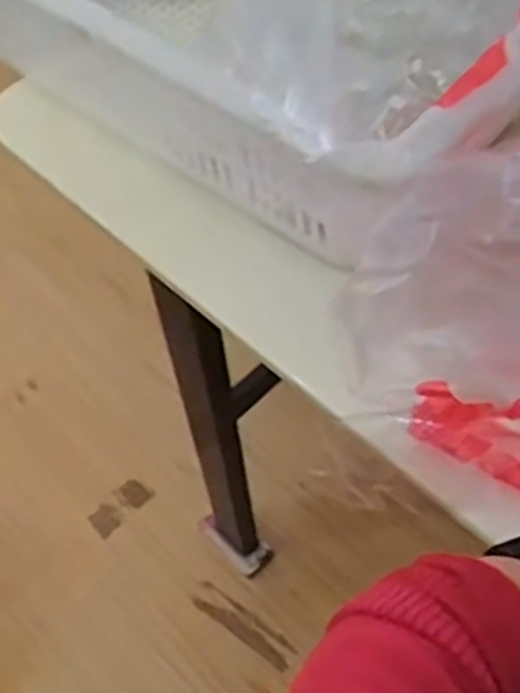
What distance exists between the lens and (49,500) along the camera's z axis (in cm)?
135.3

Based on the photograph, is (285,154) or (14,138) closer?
(285,154)

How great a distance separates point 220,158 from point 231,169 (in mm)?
10

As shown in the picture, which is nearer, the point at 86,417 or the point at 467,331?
the point at 467,331

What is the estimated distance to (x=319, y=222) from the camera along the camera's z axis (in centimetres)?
51.1

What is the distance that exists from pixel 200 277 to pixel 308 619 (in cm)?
83.8

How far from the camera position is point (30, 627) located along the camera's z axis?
48.44 inches

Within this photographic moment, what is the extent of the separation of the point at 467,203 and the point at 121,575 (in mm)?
1025

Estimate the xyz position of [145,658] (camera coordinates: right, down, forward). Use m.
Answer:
(-0.167, 0.449, 1.203)

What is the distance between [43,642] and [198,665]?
0.234 meters

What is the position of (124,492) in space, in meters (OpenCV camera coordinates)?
(-0.219, 0.235, 1.331)

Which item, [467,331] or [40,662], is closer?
[467,331]

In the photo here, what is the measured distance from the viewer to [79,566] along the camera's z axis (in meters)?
1.285

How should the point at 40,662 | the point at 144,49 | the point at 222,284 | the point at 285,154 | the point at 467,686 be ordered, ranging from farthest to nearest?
the point at 40,662
the point at 222,284
the point at 144,49
the point at 285,154
the point at 467,686

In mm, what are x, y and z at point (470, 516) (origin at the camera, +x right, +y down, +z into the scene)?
(112, 91, 453)

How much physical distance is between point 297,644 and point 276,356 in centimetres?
82.6

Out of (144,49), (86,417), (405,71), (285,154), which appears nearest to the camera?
(285,154)

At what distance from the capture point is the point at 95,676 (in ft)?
3.905

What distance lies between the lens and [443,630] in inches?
12.37

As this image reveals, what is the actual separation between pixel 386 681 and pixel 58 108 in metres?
0.494

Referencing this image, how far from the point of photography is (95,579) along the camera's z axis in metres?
1.271

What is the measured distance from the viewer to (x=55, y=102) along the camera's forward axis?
62.8 centimetres

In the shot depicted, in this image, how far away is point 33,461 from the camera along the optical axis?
139.5cm
